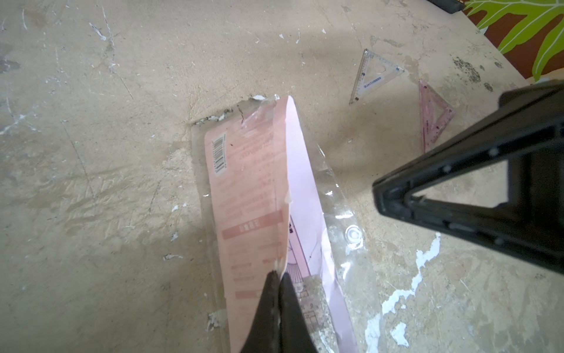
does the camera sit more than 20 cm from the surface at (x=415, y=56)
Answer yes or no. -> yes
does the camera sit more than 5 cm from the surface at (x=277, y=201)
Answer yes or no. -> yes
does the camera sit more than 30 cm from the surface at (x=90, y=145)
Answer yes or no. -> no
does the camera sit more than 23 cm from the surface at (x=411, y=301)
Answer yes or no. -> no
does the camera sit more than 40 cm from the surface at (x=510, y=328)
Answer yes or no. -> no
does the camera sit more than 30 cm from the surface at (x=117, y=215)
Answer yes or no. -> no
